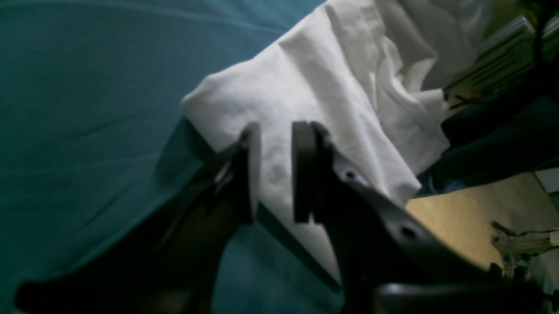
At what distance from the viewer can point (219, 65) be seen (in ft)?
0.712

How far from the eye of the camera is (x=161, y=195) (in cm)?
16.6

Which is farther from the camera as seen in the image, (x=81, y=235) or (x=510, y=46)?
(x=510, y=46)

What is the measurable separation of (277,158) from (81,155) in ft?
0.422

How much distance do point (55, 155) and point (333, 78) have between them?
211mm

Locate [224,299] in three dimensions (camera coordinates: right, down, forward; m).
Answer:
(-0.041, 0.096, 0.162)

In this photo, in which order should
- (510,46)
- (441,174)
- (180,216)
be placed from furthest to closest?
(441,174)
(510,46)
(180,216)

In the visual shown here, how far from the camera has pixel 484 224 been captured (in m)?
1.521

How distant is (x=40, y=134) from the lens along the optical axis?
147mm

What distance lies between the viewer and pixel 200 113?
16.6 cm

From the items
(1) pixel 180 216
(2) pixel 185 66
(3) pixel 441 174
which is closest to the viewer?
(1) pixel 180 216

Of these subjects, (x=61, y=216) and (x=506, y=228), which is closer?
(x=61, y=216)

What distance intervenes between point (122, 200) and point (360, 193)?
155 millimetres

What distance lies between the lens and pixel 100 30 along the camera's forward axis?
0.597 feet

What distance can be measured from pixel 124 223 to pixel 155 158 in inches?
1.89

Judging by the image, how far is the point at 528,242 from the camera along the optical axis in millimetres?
1387

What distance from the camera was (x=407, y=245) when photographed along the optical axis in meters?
0.056

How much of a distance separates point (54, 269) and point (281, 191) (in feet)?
0.464

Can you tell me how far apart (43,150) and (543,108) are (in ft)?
3.054

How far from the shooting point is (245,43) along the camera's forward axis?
0.237 meters

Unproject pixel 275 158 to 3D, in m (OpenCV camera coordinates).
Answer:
(-0.006, -0.001, 0.172)

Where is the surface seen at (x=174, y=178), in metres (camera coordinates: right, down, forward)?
(-0.080, 0.014, 0.173)

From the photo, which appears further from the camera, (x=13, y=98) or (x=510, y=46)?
(x=510, y=46)
